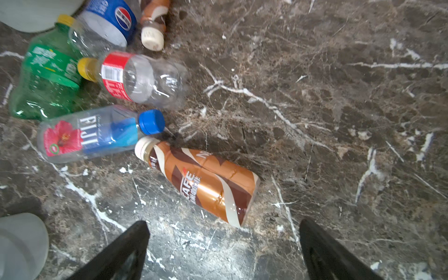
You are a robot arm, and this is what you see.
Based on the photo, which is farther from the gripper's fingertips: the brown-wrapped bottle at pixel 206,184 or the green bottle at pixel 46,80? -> green bottle
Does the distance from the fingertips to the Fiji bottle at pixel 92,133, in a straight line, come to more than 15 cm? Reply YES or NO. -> YES
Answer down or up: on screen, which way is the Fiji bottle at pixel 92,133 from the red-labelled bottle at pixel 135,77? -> down
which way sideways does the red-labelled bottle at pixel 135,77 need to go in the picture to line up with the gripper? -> right
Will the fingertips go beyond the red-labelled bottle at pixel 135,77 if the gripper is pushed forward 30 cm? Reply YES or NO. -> YES
